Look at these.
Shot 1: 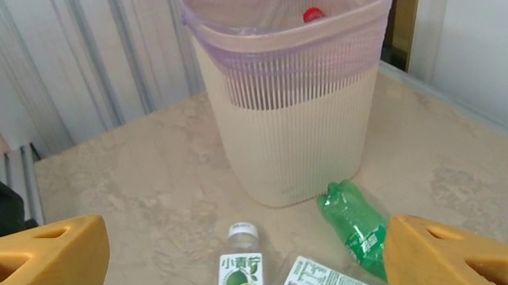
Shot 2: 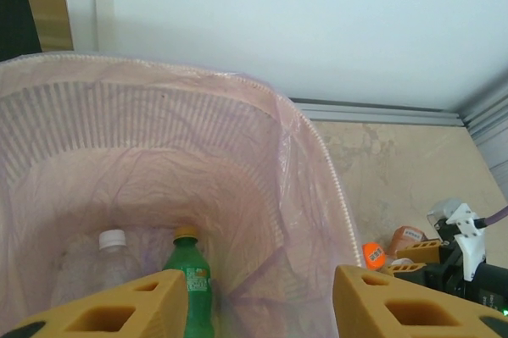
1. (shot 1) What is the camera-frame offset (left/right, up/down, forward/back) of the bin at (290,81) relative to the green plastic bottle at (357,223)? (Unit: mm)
90 mm left, then 176 mm up, then 40 mm back.
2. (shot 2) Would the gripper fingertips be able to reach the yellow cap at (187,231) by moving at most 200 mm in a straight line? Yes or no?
No.
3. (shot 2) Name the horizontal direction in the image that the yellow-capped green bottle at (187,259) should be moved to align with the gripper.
Right.
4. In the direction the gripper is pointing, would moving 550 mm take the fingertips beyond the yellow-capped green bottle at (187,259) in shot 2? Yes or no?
Yes.
